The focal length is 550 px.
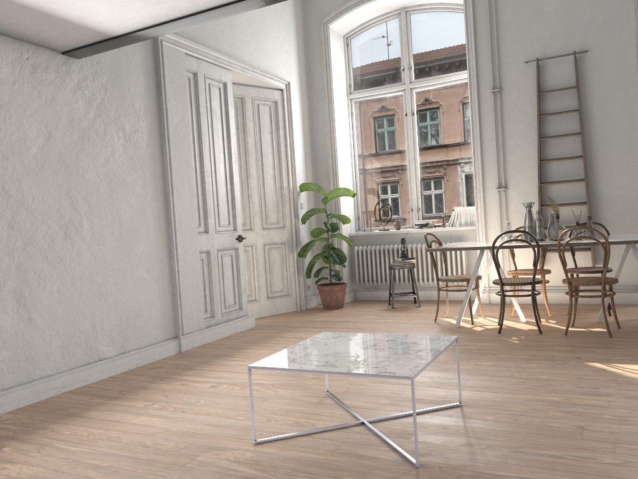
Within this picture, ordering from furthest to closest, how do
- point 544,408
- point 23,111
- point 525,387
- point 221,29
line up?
point 221,29, point 23,111, point 525,387, point 544,408

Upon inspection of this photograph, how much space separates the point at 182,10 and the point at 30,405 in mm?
2754

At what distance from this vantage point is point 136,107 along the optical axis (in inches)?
186

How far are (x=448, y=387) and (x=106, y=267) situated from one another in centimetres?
274

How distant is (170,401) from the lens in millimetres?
3546

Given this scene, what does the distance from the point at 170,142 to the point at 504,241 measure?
10.3 feet

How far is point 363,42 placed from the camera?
7755mm

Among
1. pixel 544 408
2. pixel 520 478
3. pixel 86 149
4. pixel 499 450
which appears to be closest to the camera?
pixel 520 478

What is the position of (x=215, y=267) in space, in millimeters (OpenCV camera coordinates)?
(-1055, 240, 5620)

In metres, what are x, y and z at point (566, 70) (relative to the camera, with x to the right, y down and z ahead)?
(2.76, -1.94, 6.16)

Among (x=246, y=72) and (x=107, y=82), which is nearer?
(x=107, y=82)

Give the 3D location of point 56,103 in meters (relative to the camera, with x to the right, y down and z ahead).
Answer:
(-1.91, -1.02, 4.02)

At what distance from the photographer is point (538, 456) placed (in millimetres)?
2397

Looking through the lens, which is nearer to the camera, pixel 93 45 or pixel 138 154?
pixel 93 45

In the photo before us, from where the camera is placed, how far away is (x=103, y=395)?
12.4 ft

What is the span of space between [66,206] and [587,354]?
396 centimetres

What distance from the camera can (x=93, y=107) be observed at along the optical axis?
4319 millimetres

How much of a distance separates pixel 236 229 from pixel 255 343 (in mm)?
1384

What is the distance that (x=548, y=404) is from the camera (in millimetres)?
3040

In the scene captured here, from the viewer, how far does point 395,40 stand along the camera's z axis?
24.7 feet

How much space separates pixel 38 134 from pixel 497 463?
356 cm

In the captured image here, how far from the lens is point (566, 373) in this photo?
360cm
